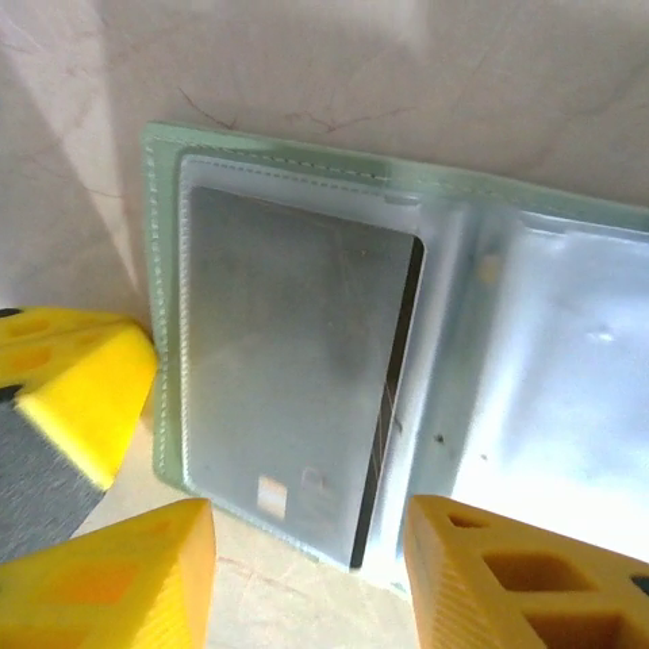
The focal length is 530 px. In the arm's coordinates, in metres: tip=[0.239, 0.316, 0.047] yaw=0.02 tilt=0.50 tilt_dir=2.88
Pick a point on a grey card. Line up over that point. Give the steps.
Grey card: pixel (287, 365)
Going straight down, the gripper lands at: (367, 449)
Gap right in the image ~ -0.020 m
Gap up in the image ~ 0.016 m
Image right, in the arm's axes = (cos(yaw), sin(yaw)) = (cos(0.02), sin(0.02)) = (1.000, 0.020)
Image up, in the arm's axes = (-sin(yaw), cos(yaw)) = (-0.020, 1.000)
Move = gap right * image right + gap up * image up = -0.020 * (1.000, 0.020) + 0.016 * (-0.020, 1.000) = (-0.020, 0.016) m
New position = tip + move = (0.239, 0.316) + (-0.020, 0.016) = (0.219, 0.332) m
Length of the move = sqrt((-0.020)**2 + 0.016**2) = 0.026 m
Lined up already (within 0.02 m)? 0.026 >= 0.02, so no
